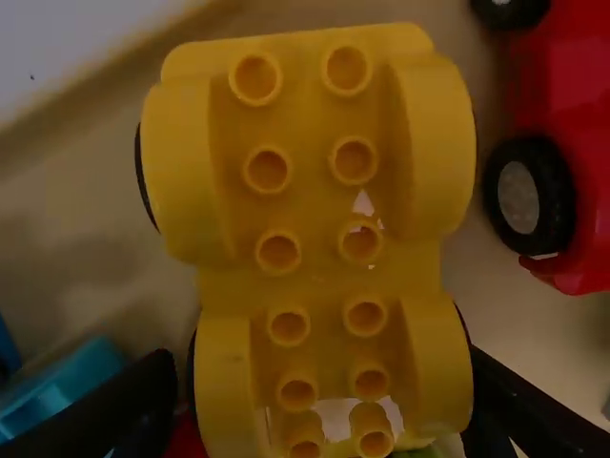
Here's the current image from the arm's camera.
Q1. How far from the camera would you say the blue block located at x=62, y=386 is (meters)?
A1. Depth: 0.082 meters.

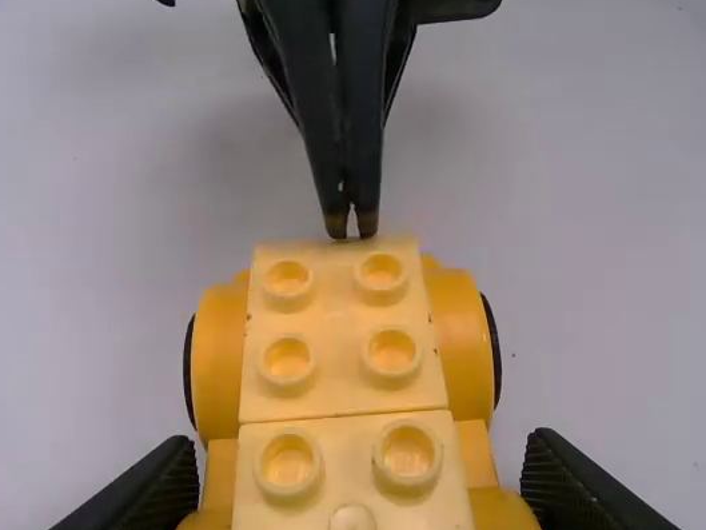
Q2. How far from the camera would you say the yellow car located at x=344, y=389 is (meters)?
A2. Depth: 0.080 meters.

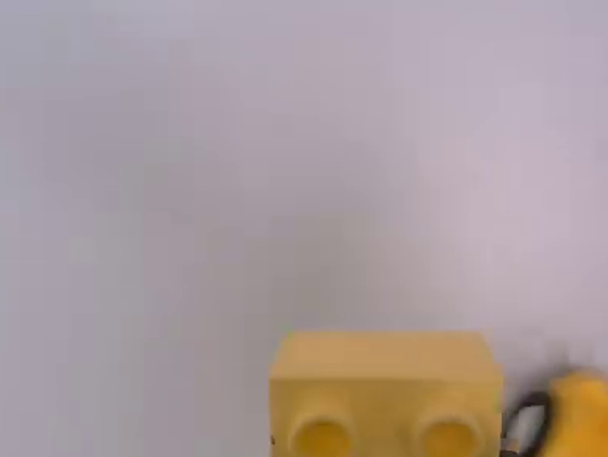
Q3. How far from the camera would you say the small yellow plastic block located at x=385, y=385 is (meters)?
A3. Depth: 0.086 meters.

